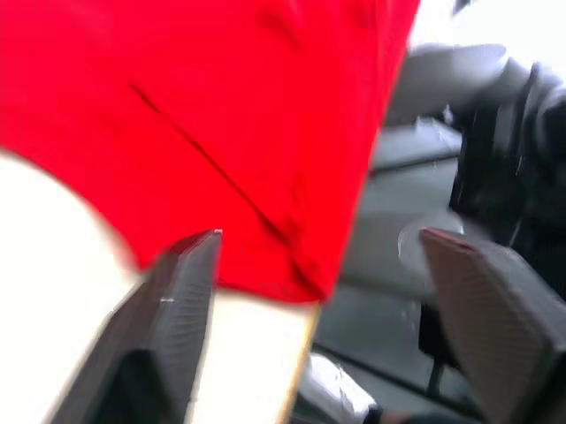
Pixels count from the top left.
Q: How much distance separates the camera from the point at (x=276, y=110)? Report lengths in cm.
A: 16.9 cm.
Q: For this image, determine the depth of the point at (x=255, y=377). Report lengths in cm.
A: 13.2 cm.
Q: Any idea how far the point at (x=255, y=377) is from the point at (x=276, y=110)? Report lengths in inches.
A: 4.6 in.
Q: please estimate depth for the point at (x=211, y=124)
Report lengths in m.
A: 0.158 m.
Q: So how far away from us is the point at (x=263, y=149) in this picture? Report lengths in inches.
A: 6.3 in.
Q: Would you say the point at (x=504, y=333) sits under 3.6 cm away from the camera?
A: No.
